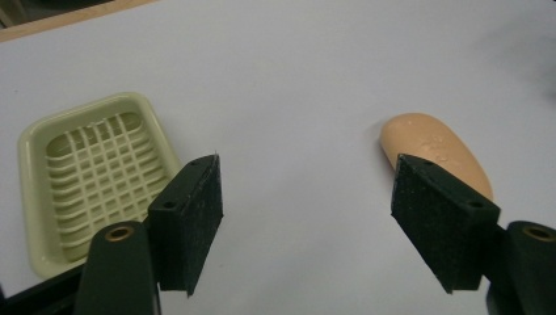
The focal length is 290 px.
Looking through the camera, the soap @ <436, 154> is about 19.4 cm away.
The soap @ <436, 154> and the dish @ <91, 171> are 23.4 cm apart.
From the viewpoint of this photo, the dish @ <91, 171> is 19.0 cm away.
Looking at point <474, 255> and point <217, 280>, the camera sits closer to point <474, 255>.
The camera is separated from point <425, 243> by 8.3 cm.
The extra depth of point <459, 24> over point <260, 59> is 4.8 cm.
